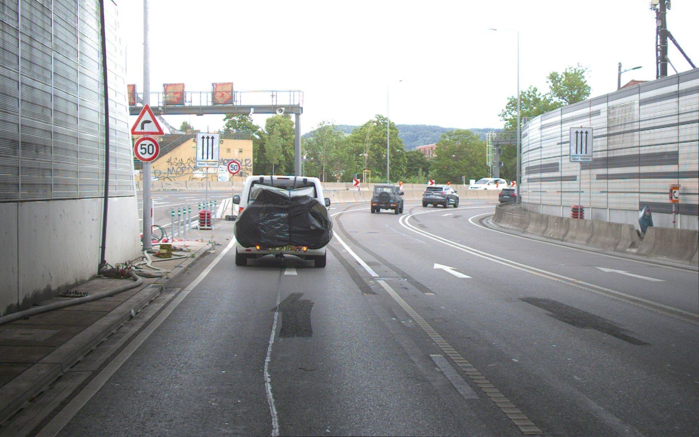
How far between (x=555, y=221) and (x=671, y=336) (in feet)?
113

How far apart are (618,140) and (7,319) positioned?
33856 mm

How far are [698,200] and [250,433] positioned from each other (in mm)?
29016

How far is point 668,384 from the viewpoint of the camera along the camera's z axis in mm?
10344

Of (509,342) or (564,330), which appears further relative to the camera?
(564,330)

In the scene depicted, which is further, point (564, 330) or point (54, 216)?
point (54, 216)

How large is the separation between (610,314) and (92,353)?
24.3ft

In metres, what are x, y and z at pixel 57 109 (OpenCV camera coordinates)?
(-3.86, -1.39, 16.61)

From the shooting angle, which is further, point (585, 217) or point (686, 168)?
point (585, 217)

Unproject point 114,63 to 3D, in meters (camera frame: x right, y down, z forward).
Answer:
(-3.97, -2.54, 21.25)

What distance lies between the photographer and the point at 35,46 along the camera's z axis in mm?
15233

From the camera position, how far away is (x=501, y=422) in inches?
338

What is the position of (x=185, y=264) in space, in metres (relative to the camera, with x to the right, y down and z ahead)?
(-3.09, 0.96, 23.80)

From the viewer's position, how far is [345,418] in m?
8.64

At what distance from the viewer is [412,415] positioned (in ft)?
28.8

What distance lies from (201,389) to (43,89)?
23.4 ft

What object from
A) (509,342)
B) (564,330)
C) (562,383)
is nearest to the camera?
(562,383)

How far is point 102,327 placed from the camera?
13.5 meters

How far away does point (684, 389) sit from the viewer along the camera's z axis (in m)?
10.0

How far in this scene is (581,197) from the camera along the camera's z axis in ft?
162

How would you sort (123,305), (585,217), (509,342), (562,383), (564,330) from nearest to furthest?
(562,383) < (509,342) < (564,330) < (123,305) < (585,217)

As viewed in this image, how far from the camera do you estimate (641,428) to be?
8210 mm

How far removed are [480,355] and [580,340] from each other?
1.81 m
